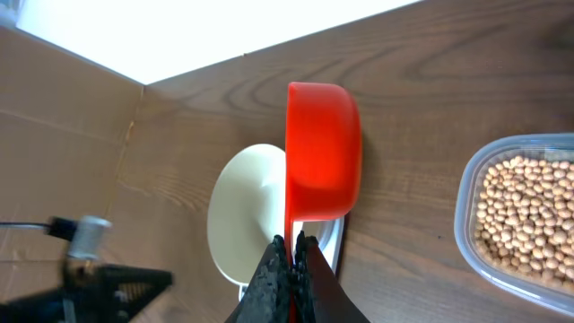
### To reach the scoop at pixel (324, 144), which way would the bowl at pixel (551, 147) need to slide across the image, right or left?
left

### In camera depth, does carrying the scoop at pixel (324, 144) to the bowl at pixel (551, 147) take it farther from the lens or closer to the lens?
farther

